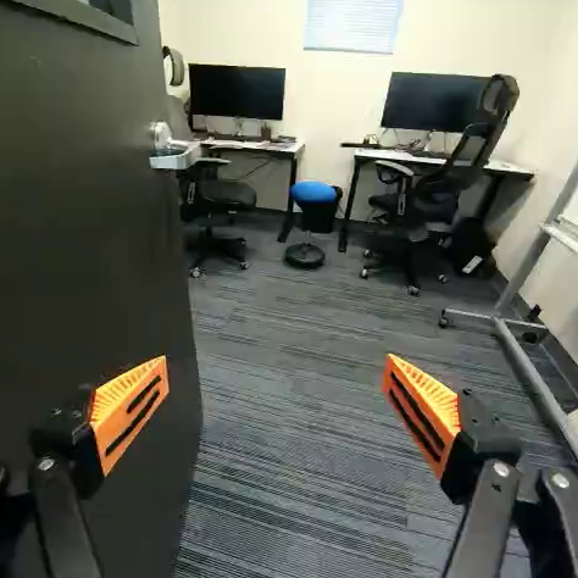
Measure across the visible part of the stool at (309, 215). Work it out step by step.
Real span: about 61.6 cm
Opposite edges: (296, 266), (319, 182)
Apparent span = sqrt((319 - 296)^2 + (266 - 182)^2) = 87 px
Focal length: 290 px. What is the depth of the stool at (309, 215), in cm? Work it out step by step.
Distance from the camera = focal length * real span / apparent span = 290 * 61.6 / 87 = 205.3 cm
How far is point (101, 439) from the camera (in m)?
0.123
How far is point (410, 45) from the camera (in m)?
2.172
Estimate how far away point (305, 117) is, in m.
2.595
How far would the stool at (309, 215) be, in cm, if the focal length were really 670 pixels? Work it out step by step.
Distance from the camera = focal length * real span / apparent span = 670 * 61.6 / 87 = 474.4 cm
